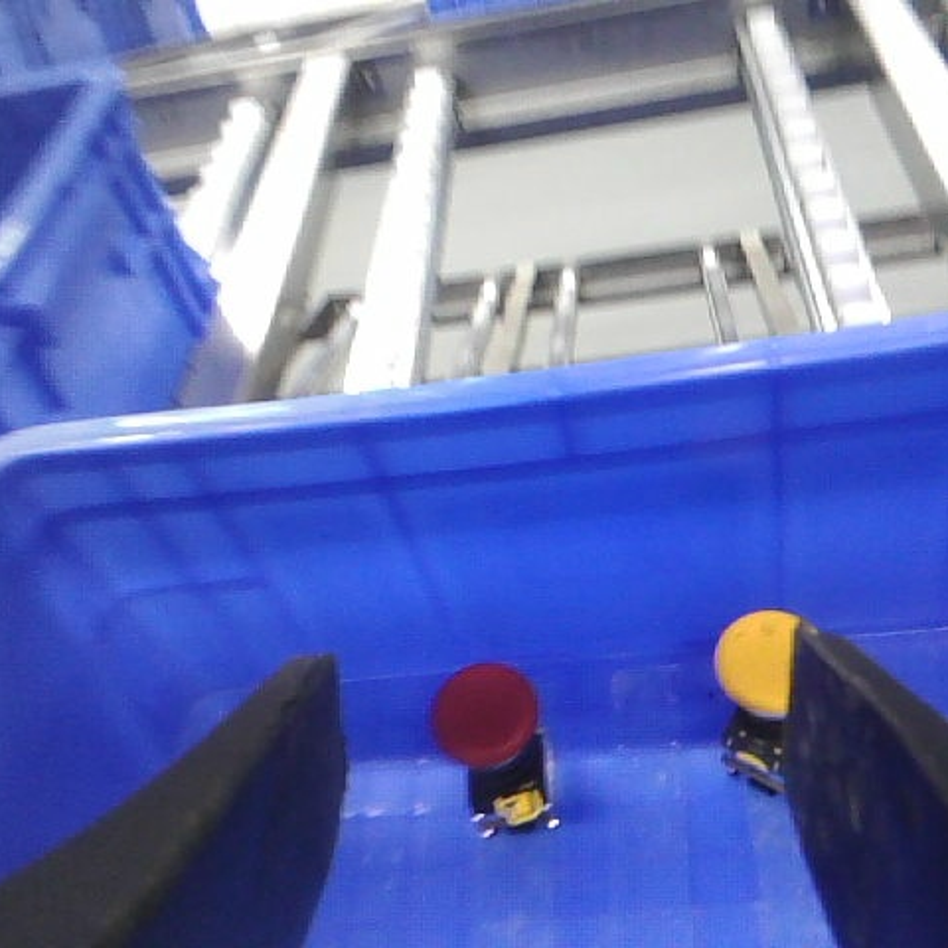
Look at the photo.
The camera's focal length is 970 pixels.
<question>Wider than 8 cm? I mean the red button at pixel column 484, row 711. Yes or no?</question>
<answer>no</answer>
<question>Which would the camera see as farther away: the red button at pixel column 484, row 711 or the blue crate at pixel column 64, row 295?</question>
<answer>the blue crate</answer>
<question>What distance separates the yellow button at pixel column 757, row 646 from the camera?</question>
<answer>roughly 33.4 cm</answer>
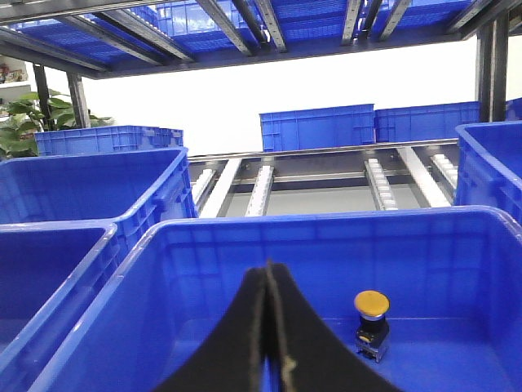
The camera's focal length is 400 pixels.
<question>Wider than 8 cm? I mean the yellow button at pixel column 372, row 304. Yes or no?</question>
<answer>no</answer>
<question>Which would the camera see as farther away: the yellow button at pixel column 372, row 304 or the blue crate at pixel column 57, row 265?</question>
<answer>the blue crate</answer>
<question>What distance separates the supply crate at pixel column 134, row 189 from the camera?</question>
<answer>roughly 88.9 cm</answer>
